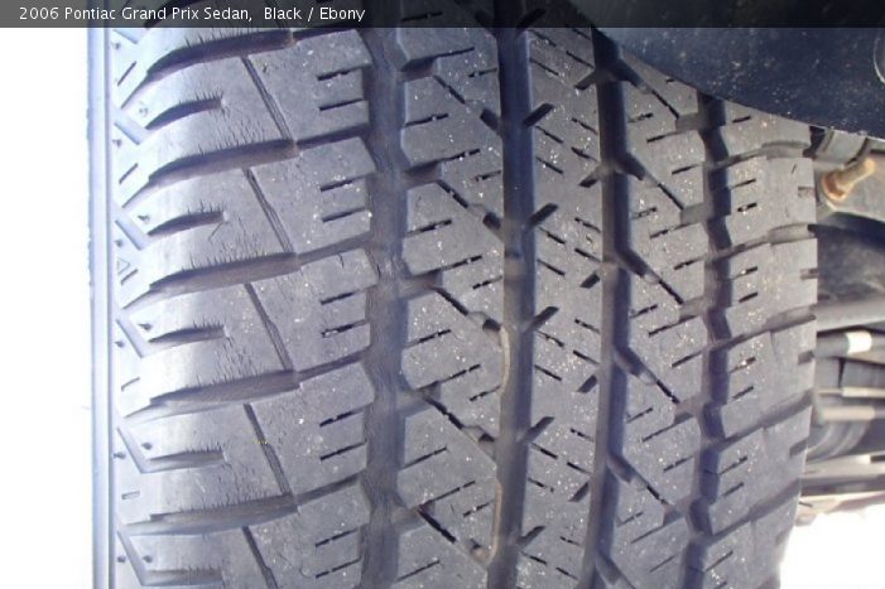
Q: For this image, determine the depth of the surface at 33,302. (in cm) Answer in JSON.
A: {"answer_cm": 46.4}
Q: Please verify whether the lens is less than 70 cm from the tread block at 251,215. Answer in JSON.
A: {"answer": true}
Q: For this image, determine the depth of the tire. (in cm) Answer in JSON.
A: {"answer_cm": 44.9}
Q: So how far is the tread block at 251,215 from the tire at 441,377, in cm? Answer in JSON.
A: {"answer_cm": 7.3}
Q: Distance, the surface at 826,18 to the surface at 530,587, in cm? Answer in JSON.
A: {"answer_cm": 19.1}
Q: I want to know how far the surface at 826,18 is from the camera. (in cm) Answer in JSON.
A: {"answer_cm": 42.0}
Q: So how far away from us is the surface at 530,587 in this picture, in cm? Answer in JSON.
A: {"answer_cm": 47.6}
